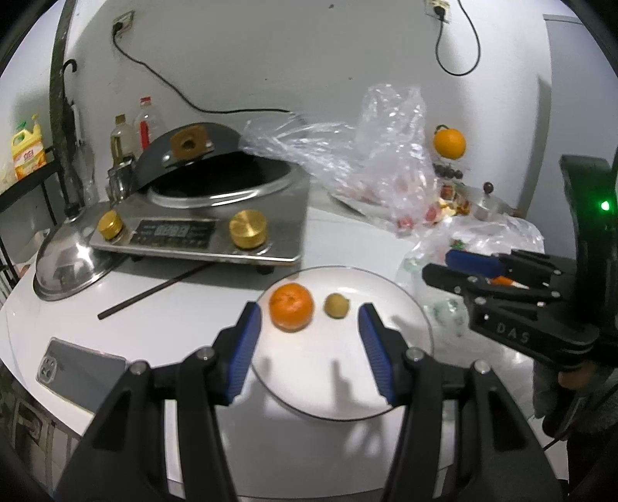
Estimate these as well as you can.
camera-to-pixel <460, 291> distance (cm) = 13.6
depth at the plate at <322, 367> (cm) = 19.8
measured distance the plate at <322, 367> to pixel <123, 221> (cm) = 32.7
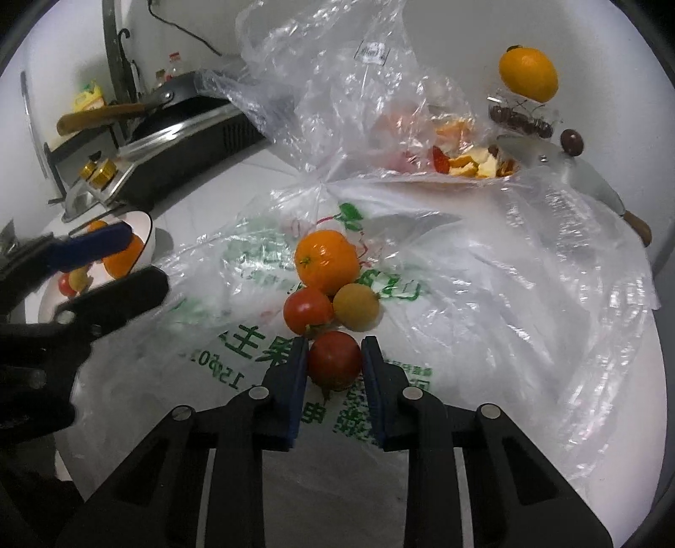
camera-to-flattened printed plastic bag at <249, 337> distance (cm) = 15.3
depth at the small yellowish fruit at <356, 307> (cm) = 14.1
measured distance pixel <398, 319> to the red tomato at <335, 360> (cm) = 5.9
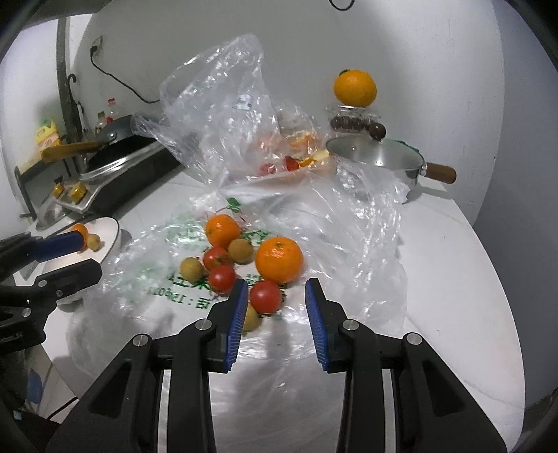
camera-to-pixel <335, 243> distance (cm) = 19.8
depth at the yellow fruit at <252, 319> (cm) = 15.8
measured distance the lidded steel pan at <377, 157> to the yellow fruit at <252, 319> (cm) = 28.9
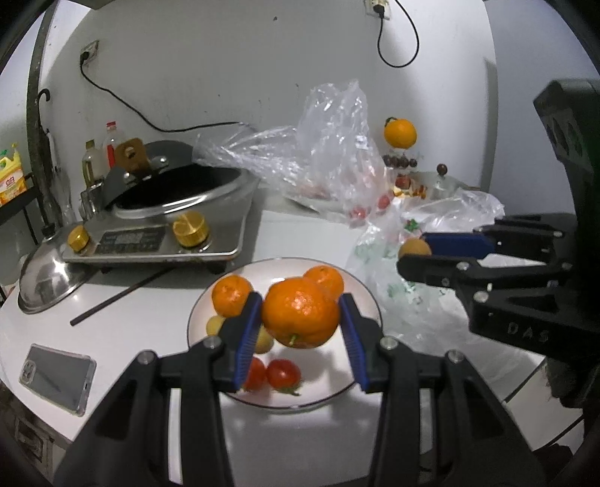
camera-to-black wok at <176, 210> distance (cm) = 29.4
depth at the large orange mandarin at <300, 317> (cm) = 10.0
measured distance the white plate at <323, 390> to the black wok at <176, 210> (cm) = 28.9
